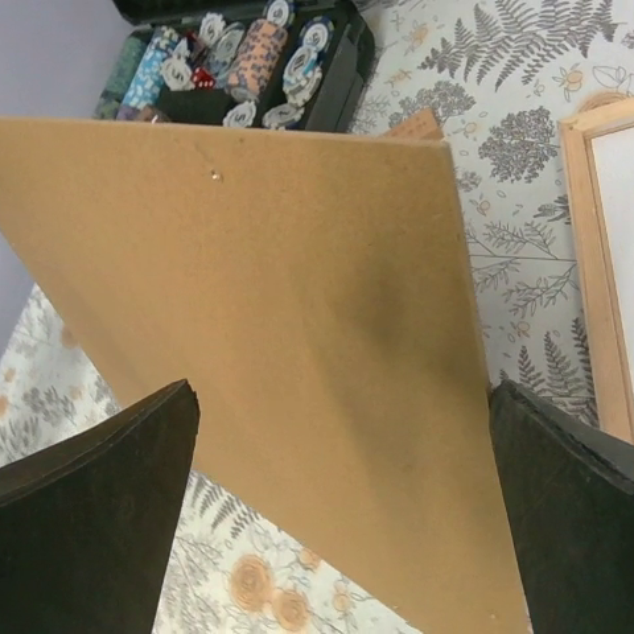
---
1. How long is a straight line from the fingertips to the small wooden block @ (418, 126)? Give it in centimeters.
36.3 centimetres
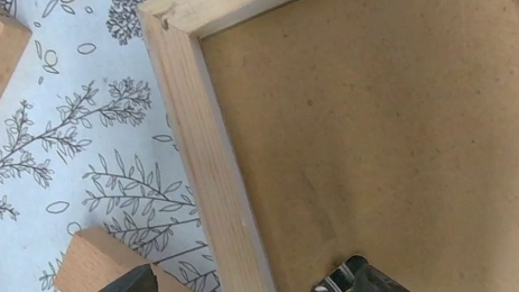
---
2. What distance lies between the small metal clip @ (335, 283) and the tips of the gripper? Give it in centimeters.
3.0 centimetres
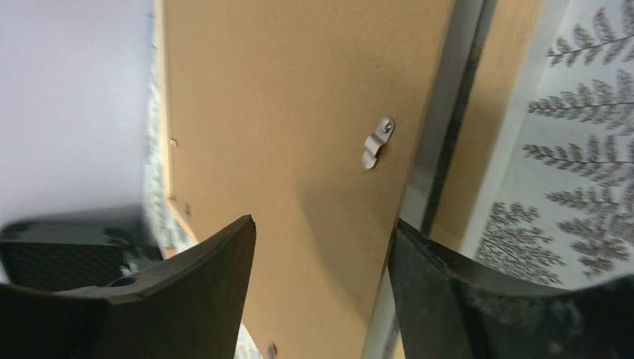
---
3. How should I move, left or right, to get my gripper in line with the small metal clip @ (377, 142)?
right
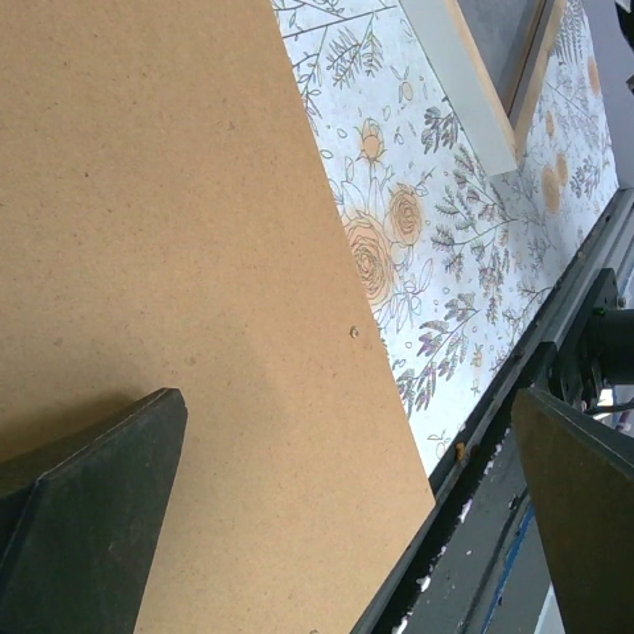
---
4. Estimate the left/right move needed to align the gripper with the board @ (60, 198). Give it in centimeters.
left: 7.2 centimetres
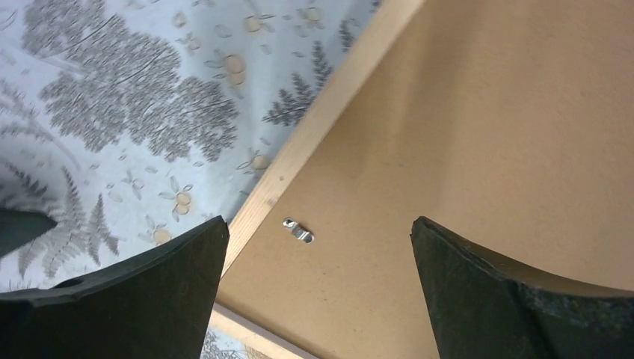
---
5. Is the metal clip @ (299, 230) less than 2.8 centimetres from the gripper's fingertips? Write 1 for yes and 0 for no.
0
